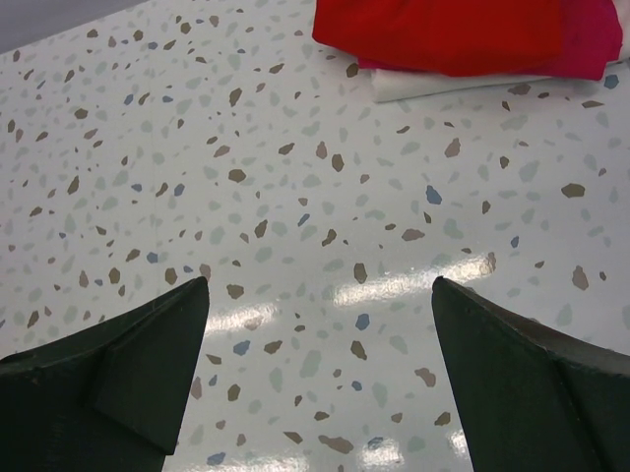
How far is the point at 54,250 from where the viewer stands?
0.46m

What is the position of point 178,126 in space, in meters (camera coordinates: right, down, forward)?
(-0.173, -0.139, 0.461)

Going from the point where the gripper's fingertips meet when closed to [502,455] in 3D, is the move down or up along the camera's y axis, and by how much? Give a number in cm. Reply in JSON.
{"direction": "down", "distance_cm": 3.4}

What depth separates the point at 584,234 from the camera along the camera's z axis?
337mm

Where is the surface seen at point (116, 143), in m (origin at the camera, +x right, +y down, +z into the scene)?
(-0.255, -0.123, 0.475)

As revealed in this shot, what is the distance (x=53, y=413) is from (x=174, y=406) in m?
0.06

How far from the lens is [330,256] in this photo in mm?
381

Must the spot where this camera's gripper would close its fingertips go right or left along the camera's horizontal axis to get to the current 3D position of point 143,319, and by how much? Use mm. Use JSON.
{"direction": "left", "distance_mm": 45}

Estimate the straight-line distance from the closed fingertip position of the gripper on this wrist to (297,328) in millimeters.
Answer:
231

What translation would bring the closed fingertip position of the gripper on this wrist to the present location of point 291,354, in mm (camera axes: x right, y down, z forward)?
(-28, 88, 215)

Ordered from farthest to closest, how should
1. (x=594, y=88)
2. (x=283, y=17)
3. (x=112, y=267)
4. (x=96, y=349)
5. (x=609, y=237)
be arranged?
(x=283, y=17) > (x=112, y=267) > (x=594, y=88) > (x=609, y=237) > (x=96, y=349)

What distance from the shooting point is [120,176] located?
461 millimetres

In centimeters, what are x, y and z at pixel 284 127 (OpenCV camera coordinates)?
(-4.2, -12.7, 42.9)

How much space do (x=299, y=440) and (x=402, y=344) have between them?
125mm

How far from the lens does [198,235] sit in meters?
0.42

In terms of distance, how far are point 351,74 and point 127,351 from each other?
1.337 ft

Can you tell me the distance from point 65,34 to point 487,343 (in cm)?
68.6

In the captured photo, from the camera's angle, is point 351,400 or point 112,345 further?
point 351,400

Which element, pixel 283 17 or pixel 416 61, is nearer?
pixel 416 61

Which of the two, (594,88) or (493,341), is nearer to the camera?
(493,341)

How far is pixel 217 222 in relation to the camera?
417 mm

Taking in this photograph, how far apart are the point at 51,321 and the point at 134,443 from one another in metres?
0.43

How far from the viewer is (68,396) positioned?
0.07 metres

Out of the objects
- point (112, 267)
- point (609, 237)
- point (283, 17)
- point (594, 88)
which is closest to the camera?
point (609, 237)

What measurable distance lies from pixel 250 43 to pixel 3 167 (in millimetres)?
366

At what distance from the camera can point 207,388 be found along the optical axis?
374 mm

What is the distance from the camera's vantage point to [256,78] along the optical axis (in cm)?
45.5
